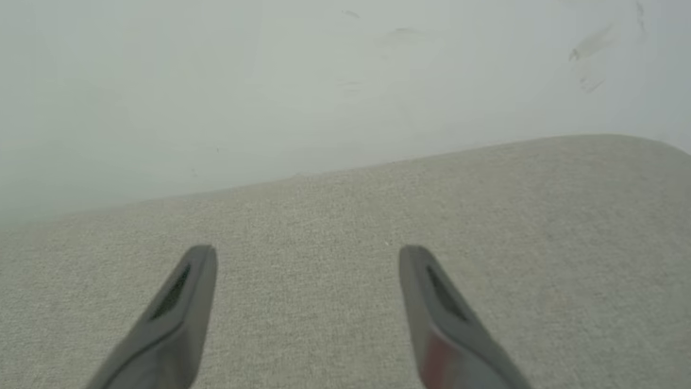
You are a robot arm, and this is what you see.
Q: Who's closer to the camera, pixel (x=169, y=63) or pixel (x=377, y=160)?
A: Pixel (x=169, y=63)
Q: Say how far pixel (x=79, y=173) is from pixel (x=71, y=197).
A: 4 centimeters
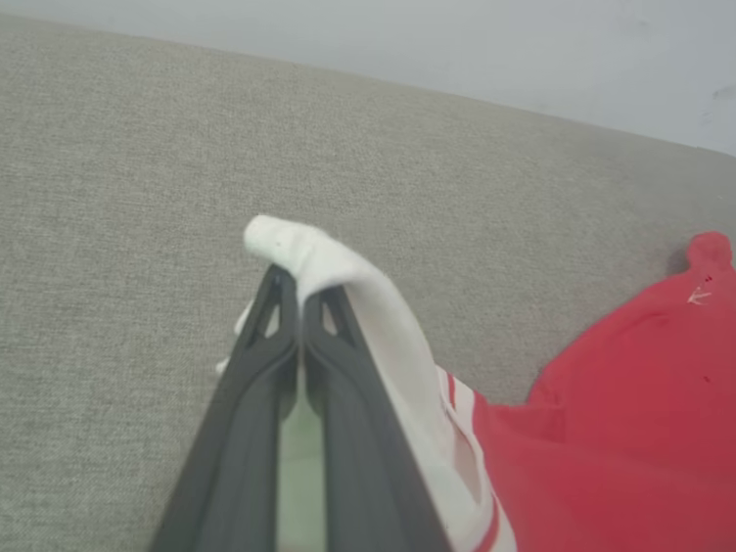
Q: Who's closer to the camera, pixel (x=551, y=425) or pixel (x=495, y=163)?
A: Pixel (x=551, y=425)
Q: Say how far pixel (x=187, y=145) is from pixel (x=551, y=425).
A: 24 centimeters
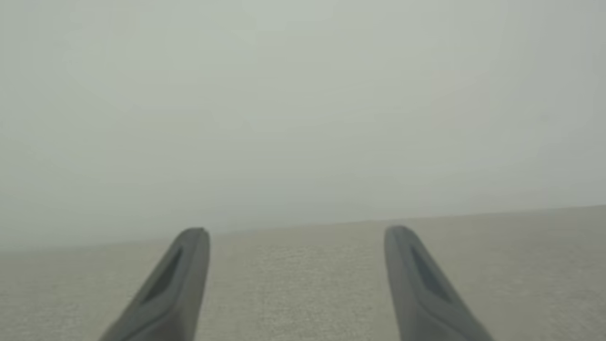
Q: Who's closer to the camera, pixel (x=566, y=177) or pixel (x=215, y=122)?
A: Pixel (x=215, y=122)
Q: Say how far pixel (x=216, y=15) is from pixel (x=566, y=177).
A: 59 centimeters
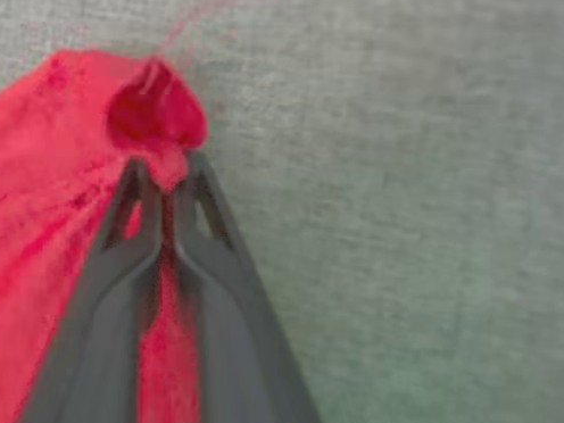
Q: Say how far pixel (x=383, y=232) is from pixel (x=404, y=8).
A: 4 centimeters
